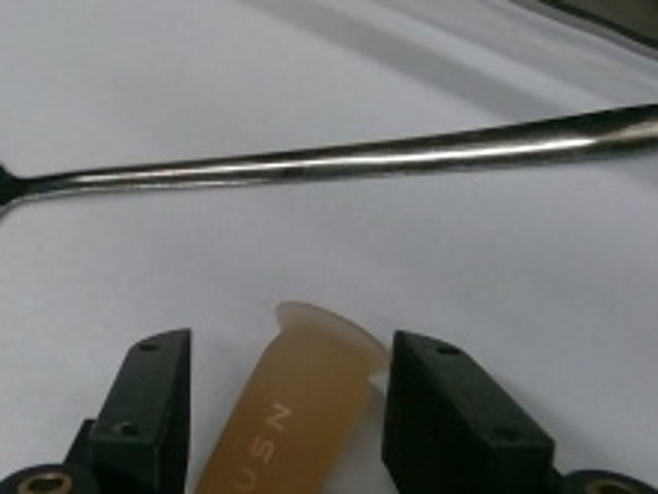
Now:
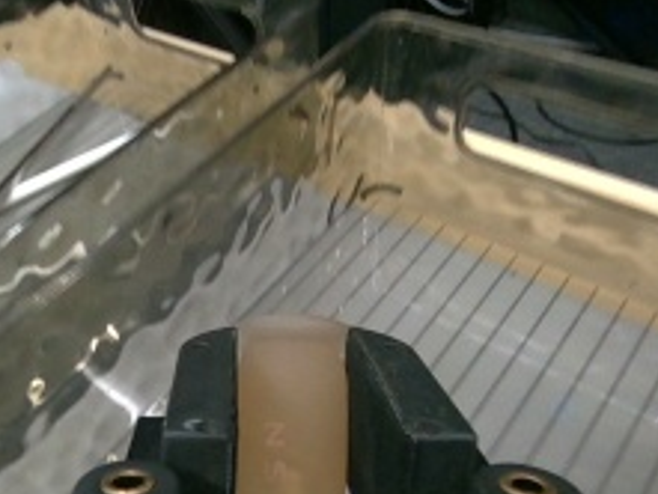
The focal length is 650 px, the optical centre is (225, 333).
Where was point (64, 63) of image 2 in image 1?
out of view
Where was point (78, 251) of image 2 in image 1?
out of view
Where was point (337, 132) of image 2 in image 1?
out of view
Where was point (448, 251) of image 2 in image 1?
out of view
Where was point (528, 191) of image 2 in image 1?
out of view
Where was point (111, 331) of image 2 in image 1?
out of view
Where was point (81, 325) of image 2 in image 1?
out of view
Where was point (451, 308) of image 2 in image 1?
out of view
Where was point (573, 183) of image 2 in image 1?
out of view
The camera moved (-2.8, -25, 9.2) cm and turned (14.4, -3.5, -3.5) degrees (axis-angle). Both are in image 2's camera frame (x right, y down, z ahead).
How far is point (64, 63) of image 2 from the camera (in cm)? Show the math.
Same point in image 1: out of view, so can't triangulate
Estimated depth ≈ 34.5 cm
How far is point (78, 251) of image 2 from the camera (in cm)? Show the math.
Same point in image 1: out of view, so can't triangulate
Estimated depth ≈ 20.0 cm
